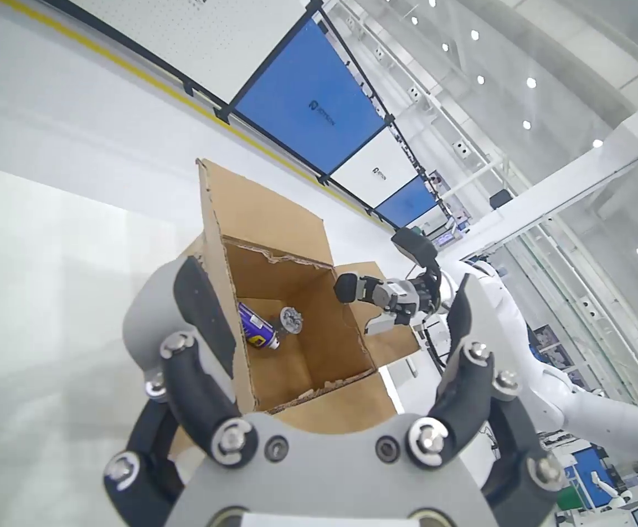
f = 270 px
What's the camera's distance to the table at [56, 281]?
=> 0.34 metres
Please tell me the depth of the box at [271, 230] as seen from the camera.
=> 0.46 metres
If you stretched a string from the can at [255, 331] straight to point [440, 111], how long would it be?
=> 7.14 metres
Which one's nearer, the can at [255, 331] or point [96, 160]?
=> The can at [255, 331]
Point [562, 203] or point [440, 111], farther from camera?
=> Point [440, 111]
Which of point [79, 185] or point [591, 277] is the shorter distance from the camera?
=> Point [79, 185]
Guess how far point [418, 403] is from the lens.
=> 2.16 metres
